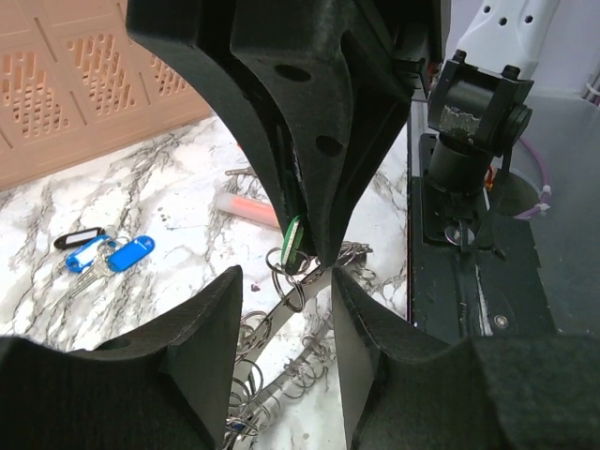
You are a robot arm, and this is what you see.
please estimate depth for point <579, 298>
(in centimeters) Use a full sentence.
The distance between the lens and point <579, 298> is 33.7 cm.

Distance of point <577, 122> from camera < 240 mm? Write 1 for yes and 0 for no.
0

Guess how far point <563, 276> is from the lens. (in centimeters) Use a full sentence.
In camera coordinates, point <563, 276> has a depth of 35.4 cm.

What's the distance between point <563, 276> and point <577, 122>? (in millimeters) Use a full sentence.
The vector from point <563, 276> to point <577, 122> has a length of 323 mm.

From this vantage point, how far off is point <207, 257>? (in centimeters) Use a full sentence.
The depth of point <207, 257> is 36.6 cm.

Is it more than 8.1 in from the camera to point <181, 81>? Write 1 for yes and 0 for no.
1

